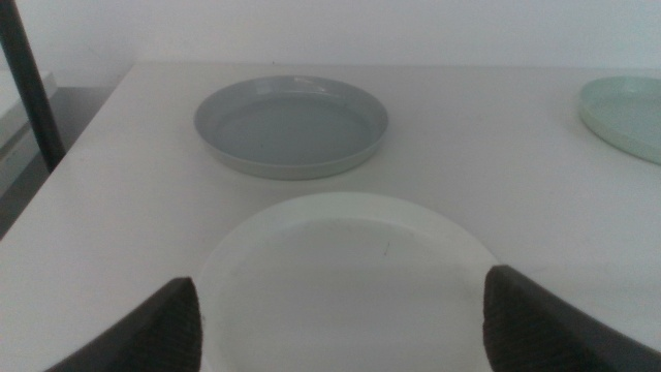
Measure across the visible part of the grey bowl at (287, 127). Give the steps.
Physical size ~ 18.5 cm
Opposite edges: (196, 127), (385, 127)
Size in pixels = 385 - 196 = 189 px
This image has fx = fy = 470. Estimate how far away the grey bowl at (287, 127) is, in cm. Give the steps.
Depth = focal length * physical size / size in pixels = 470 * 18.5 / 189 = 46.0 cm
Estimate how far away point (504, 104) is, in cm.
55.2
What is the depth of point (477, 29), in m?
0.610
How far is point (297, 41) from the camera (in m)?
0.610
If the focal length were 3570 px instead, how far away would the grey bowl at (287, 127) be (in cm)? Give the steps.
Depth = focal length * physical size / size in pixels = 3570 * 18.5 / 189 = 349.4 cm
